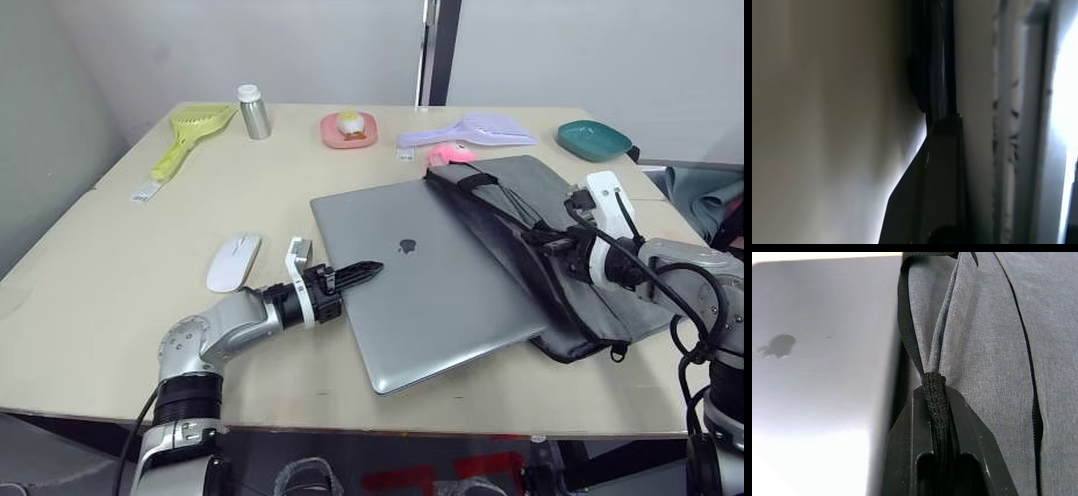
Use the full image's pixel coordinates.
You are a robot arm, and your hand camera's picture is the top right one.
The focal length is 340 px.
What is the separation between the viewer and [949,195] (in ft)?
0.215

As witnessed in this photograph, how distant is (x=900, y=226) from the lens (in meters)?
0.064

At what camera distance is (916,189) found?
0.069m

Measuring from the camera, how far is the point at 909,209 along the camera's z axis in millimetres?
66

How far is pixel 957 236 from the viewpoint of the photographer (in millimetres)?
62

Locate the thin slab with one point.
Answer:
(1016, 98)

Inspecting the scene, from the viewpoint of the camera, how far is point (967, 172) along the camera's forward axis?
2.69 inches
